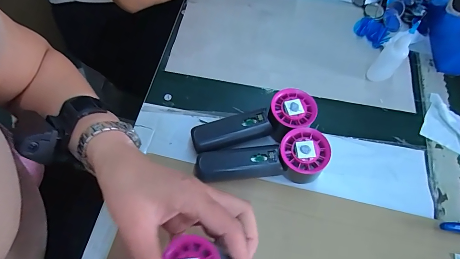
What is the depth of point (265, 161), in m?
0.338
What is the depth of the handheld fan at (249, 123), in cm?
38.5
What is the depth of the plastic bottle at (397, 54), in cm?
42.5
